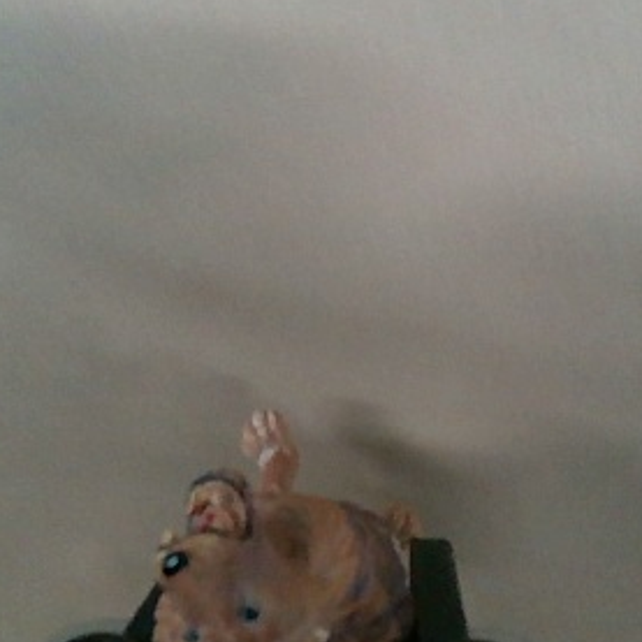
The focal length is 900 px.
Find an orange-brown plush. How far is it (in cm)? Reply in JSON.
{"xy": [283, 608], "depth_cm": 11.5}
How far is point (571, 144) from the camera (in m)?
0.172
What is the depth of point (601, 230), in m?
0.175
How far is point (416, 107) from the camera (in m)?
0.172
